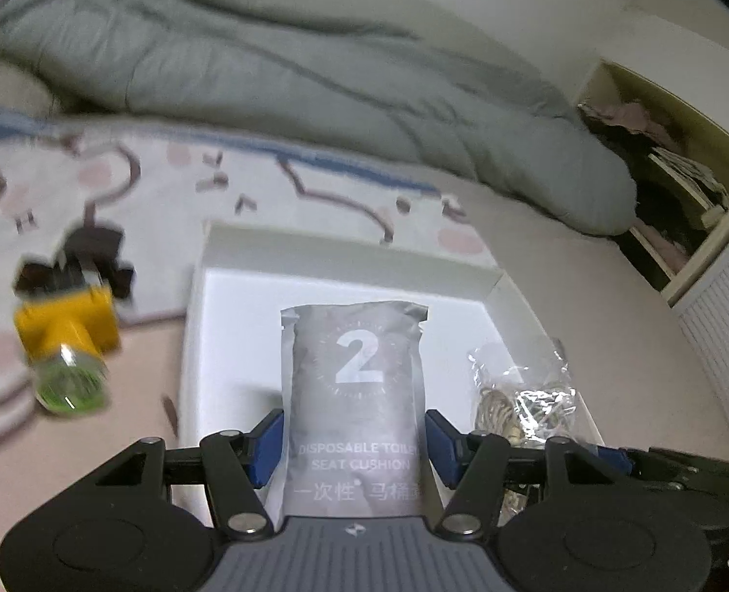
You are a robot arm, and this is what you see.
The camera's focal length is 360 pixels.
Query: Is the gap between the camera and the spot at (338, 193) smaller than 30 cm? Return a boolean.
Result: false
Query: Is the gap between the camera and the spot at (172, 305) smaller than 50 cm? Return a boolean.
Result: true
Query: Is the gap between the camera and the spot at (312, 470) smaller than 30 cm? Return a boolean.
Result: true
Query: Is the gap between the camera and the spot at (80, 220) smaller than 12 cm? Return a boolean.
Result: false
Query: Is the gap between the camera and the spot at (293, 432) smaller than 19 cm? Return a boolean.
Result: true
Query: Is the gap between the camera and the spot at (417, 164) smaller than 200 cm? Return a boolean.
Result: true
